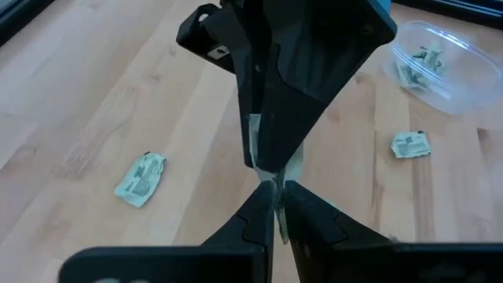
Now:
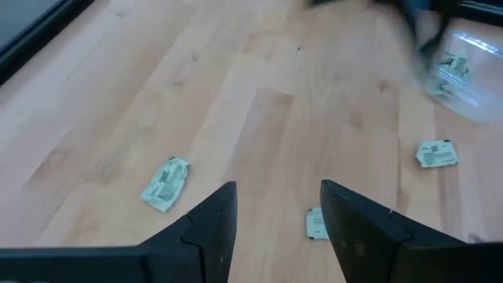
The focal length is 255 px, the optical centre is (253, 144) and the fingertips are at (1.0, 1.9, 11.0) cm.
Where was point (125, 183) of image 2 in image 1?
[98, 179]
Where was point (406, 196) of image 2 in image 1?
[381, 188]
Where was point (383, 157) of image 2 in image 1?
[359, 149]
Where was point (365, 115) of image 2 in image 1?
[343, 109]
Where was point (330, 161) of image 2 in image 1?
[310, 154]
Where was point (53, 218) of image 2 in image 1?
[22, 216]
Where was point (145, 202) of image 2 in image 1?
[119, 198]
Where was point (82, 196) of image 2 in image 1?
[53, 192]
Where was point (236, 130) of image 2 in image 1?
[214, 124]
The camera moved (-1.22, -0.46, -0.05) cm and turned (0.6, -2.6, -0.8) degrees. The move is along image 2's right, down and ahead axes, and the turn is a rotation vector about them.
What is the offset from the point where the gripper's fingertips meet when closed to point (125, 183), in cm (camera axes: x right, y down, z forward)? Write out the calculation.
Match in image 1: (98, 179)
Lens distortion: small
With the camera's turn undone = (98, 179) rotated by (-0.6, 2.6, 0.8) degrees = (113, 179)
Disparity in x = 113 − 125 = -12 px
Pixels from centre = 113 − 253 = -140 px
Depth = (focal length × move right − pixels from centre × move ahead) / disparity = (255 × (-1.22) − (-140) × (-0.05)) / (-12) = (-311.1 − 7) / (-12) = -318.1 / (-12) = 26.5 cm
Right of the camera = (x − centre x) × depth / focal length = (125 − 253) × 26.5 / 255 = -13.3 cm
Down from the camera = (y − centre y) × depth / focal length = (183 − 144) × 26.5 / 255 = 4.1 cm
Offset = (right, down, depth) − fingertips = (-13.3, 4.1, 26.5) − (1.0, 1.9, 11.0) = (-14.3, 2.2, 15.5) cm
Between the fingers? no
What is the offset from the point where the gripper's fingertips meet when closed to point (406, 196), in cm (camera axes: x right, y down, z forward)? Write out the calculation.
Match in image 1: (381, 188)
Lens distortion: small
With the camera's turn undone = (381, 188) rotated by (-0.6, 2.6, 0.8) degrees = (395, 194)
Disparity in x = 395 − 406 = -11 px
Pixels from centre = 395 − 253 = 142 px
Depth = (focal length × move right − pixels from centre × move ahead) / disparity = (255 × (-1.22) − 142 × (-0.05)) / (-11) = (-311.1 − (-7.1)) / (-11) = -304 / (-11) = 27.6 cm
Right of the camera ≈ 16.7 cm
Down from the camera ≈ 5.7 cm
Offset = (right, down, depth) − fingertips = (16.7, 5.7, 27.6) − (1.0, 1.9, 11.0) = (15.7, 3.8, 16.6) cm
Between the fingers? no
